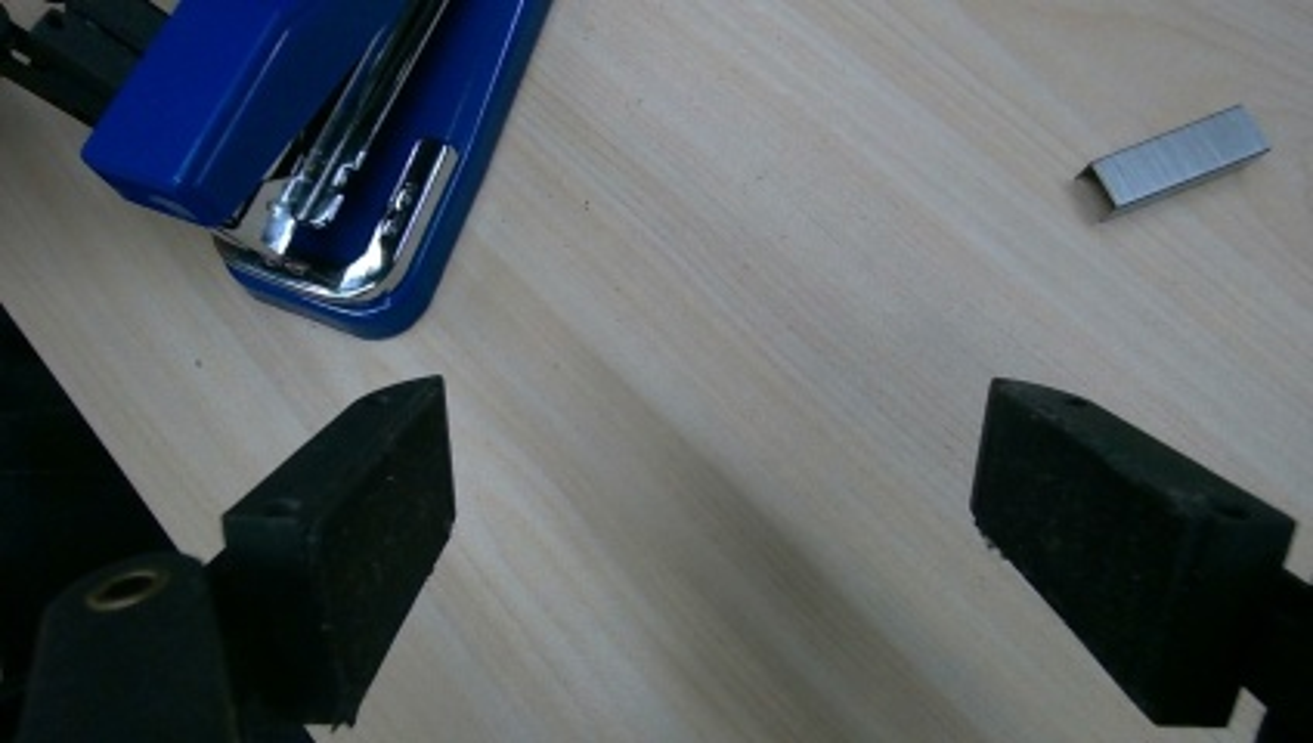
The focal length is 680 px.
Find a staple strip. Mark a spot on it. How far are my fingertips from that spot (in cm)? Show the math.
Where the fingertips would meet: at (708, 410), depth ≈ 11.2 cm
Staple strip: at (1175, 156), depth ≈ 15.1 cm
Ahead = object depth - fingertip depth = 15.1 - 11.2 = 3.9 cm
Right of the fingertips ≈ 10.8 cm
Down from the fingertips ≈ -5.5 cm
Straight-line distance = √(ahead² + right² + down²) = √(3.9² + 10.8² + (-5.5)²) = 12.7 cm
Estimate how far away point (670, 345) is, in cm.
16.2
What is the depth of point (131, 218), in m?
0.190
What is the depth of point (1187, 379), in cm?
14.7
